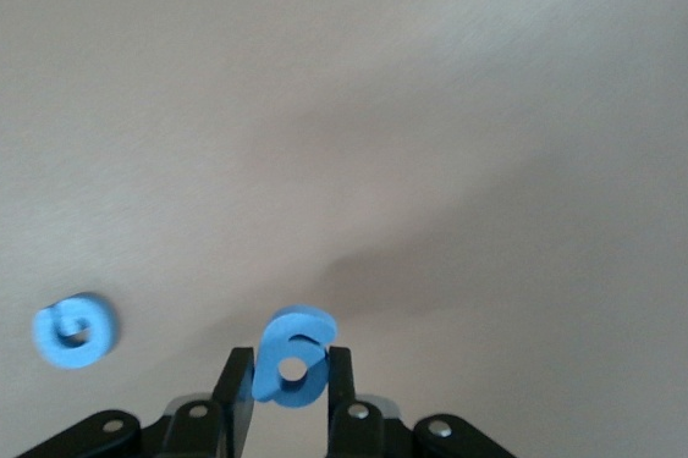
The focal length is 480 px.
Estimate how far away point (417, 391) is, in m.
0.221
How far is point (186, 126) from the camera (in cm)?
20.6
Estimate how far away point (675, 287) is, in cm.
22.0
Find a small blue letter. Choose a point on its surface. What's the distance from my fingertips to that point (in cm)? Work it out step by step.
Where the fingertips would meet: pixel (289, 389), depth ≈ 16.4 cm
Small blue letter: pixel (75, 332), depth ≈ 20.7 cm
Ahead = object depth - fingertip depth = 20.7 - 16.4 = 4.3 cm
Right of the fingertips ≈ -9.7 cm
Down from the fingertips ≈ -0.8 cm
Straight-line distance = sqrt(ahead^2 + right^2 + down^2) = sqrt(4.3^2 + (-9.7)^2 + (-0.8)^2) = 10.6 cm
